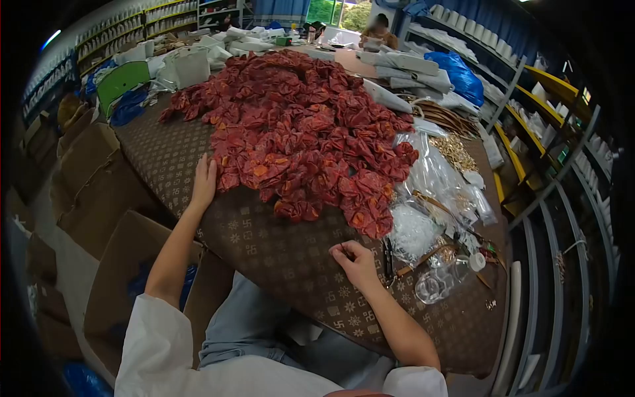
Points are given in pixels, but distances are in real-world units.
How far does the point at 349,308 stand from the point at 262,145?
44.1cm

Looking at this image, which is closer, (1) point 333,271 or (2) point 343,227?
(1) point 333,271

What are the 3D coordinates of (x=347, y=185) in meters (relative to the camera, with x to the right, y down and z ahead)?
(0.068, -0.032, 0.448)

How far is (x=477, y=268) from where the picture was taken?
249 mm

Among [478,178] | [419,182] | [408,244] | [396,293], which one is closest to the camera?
[396,293]

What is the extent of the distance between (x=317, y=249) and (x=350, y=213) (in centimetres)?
11.2

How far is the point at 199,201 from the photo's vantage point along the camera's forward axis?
38.3cm

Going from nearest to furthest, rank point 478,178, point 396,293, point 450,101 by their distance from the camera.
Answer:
1. point 396,293
2. point 478,178
3. point 450,101

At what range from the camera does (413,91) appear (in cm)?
110.4

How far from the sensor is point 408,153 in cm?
58.5

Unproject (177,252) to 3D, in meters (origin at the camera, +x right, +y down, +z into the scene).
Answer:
(-0.255, 0.097, 0.298)

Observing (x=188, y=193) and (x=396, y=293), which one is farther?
(x=188, y=193)

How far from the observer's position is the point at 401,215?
475 mm

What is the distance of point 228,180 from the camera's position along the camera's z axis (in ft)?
1.52

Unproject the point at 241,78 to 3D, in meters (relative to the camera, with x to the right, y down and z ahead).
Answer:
(-0.301, -0.480, 0.662)

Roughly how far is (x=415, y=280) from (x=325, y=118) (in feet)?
1.53

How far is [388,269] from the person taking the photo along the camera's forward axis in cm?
41.6

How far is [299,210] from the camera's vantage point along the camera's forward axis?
1.473ft

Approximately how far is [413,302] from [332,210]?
295mm

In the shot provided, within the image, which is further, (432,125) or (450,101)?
(450,101)

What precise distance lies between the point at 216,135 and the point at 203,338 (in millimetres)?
619

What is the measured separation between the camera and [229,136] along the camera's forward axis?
0.49 meters

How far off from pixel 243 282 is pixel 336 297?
261mm
